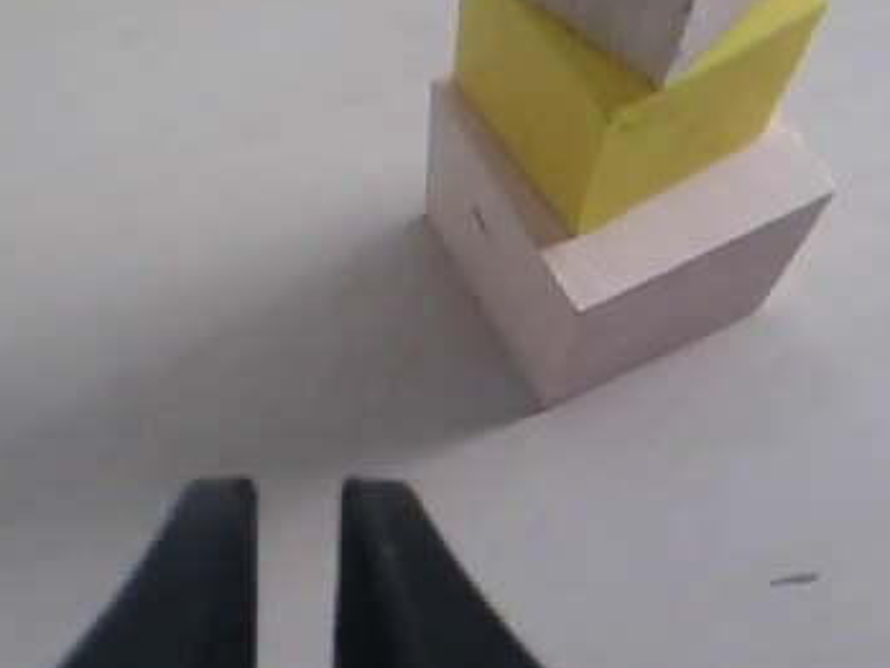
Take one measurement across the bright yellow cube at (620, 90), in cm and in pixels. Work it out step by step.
Real span ≈ 8.3 cm
Edge pixels: (456, 67), (774, 113)
Apparent span = sqrt((774 - 456)^2 + (113 - 67)^2) = 321 px
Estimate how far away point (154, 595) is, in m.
0.093
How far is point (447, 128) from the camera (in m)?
0.362
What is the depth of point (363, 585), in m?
0.096
